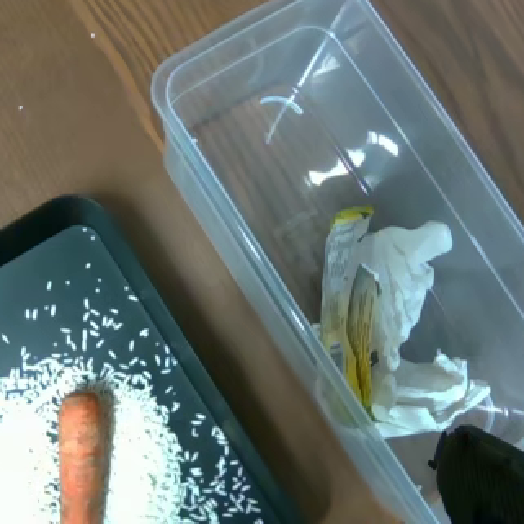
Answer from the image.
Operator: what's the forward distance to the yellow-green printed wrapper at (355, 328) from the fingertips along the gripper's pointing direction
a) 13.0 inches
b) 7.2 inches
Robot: b)
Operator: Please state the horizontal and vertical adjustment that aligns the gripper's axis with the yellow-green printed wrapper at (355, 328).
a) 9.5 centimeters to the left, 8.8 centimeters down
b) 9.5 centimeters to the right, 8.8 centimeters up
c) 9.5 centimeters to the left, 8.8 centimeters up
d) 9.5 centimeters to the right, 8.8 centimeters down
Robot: d)
